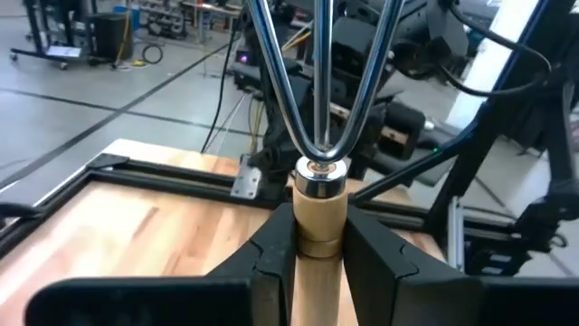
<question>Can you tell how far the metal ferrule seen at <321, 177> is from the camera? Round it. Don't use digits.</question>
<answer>Three inches</answer>
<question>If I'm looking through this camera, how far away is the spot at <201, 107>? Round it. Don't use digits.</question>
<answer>One hundred thirty-two inches</answer>
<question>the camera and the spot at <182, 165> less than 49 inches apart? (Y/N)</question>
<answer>Y</answer>
